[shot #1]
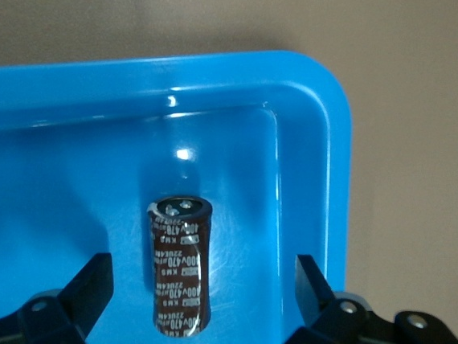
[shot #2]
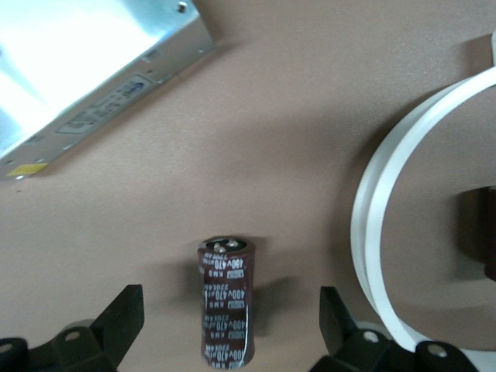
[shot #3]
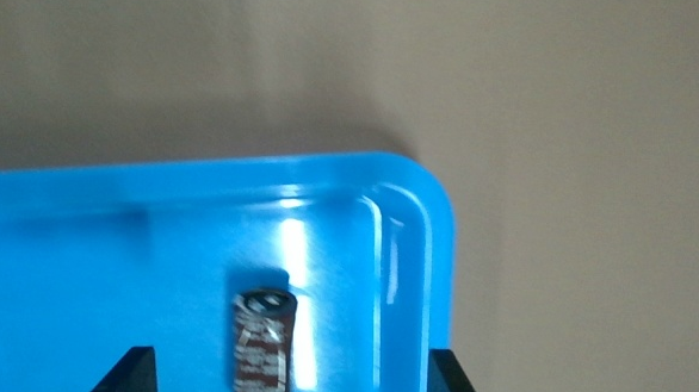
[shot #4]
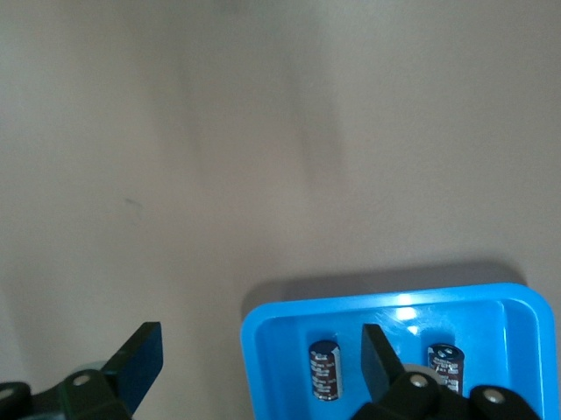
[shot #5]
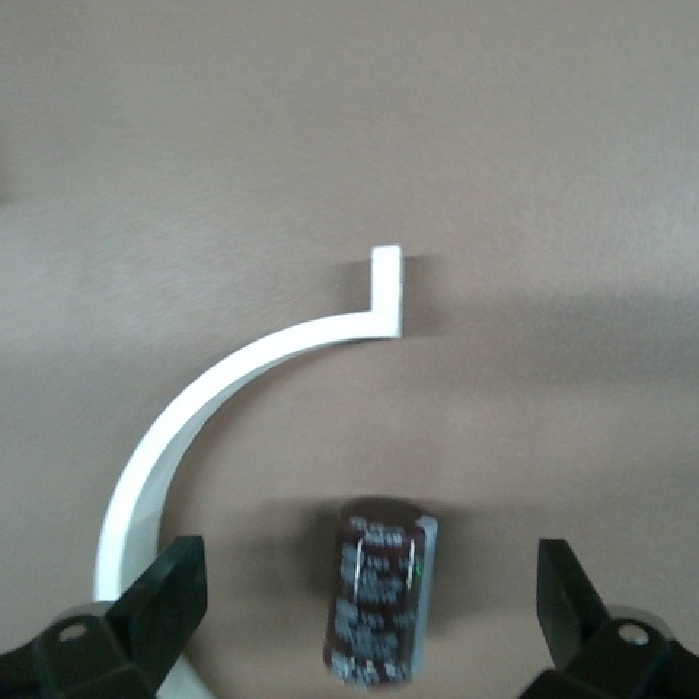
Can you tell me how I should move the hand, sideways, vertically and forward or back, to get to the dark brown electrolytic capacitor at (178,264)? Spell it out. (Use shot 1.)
Left: nine millimetres, then up: seventeen millimetres, then back: twenty-seven millimetres.
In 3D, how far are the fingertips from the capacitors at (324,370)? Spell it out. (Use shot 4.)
One hundred seventy millimetres.
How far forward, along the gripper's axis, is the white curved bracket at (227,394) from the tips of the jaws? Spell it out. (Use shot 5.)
Twelve millimetres.
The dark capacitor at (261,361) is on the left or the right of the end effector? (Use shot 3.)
Left.
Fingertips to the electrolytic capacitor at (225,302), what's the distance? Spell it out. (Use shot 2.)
Nineteen millimetres.
